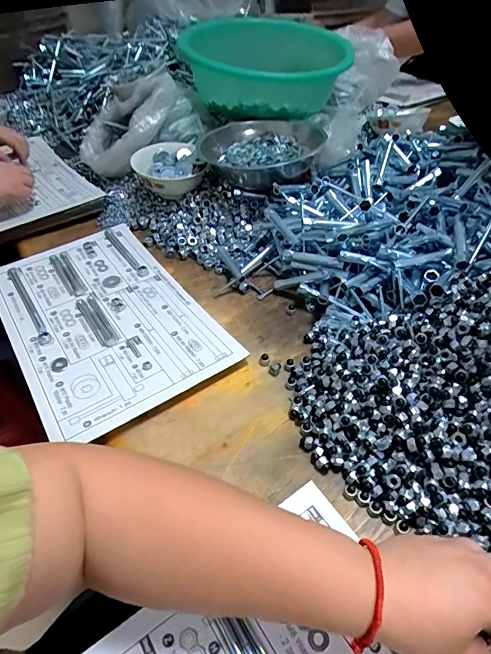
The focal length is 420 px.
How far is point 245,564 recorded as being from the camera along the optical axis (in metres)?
0.278

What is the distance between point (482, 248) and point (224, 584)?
0.481m

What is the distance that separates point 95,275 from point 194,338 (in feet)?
0.726

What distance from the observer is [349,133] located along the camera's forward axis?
2.265 ft

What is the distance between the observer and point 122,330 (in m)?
0.574

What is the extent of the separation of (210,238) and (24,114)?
29.39 inches

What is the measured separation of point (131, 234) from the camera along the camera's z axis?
726mm

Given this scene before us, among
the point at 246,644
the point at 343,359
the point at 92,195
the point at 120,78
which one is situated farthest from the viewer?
the point at 120,78

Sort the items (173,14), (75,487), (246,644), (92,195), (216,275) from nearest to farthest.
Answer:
(75,487) < (246,644) < (216,275) < (92,195) < (173,14)

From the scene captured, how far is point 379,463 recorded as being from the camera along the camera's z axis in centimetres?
40.9

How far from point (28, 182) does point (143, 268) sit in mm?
272

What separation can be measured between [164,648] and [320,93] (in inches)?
35.99

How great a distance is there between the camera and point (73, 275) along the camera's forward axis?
0.647 metres

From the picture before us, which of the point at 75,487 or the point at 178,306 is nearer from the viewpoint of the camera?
the point at 75,487

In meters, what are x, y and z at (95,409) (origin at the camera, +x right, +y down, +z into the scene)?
(-0.169, 0.093, 0.468)

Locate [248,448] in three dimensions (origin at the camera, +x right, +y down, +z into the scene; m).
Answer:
(0.004, 0.131, 0.448)

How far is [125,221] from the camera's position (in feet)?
2.566

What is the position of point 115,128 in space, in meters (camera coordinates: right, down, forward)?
(-0.287, -0.440, 0.920)

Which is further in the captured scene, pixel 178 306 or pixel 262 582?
pixel 178 306

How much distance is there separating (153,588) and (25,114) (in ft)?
3.922

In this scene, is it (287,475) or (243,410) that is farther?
(243,410)

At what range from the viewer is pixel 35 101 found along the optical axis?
41.84 inches

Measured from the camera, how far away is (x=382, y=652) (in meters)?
0.319
